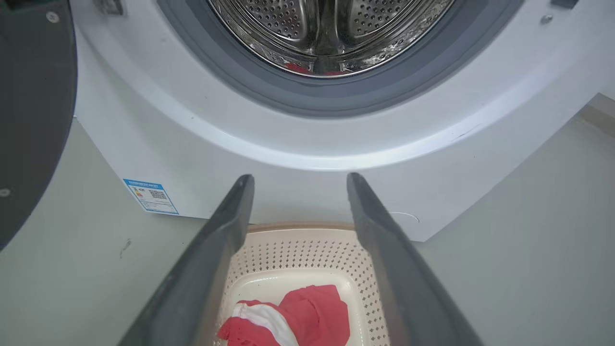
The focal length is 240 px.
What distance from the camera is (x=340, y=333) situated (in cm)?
38.7

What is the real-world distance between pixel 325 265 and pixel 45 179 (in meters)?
0.422

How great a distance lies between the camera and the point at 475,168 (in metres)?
0.328

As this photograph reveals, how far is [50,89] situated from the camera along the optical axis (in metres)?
0.193

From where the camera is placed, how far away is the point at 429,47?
25.9 centimetres

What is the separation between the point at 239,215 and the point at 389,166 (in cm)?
28.0

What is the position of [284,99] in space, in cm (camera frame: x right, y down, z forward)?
(-2.6, -8.2, 28.9)

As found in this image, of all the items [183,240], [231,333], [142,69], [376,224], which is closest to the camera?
[376,224]

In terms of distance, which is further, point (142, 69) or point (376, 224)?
point (142, 69)

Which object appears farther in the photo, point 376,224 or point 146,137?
point 146,137

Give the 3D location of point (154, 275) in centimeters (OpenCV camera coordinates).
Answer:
(-28.3, 20.5, 43.6)

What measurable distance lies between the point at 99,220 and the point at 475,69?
704mm

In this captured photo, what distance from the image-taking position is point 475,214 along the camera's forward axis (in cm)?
62.7

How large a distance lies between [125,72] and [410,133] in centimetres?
35.1

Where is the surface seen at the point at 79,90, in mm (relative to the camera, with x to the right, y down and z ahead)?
(-270, -91, 271)

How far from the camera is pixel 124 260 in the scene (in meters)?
0.448

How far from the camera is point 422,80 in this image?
10.01 inches

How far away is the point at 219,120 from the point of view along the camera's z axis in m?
0.317

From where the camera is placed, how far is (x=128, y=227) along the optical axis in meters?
0.489

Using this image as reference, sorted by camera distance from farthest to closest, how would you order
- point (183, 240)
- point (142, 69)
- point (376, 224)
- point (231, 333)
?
point (183, 240) → point (231, 333) → point (142, 69) → point (376, 224)

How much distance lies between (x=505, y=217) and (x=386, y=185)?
0.513m

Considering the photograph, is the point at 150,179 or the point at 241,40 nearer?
the point at 241,40

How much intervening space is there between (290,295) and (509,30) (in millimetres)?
466
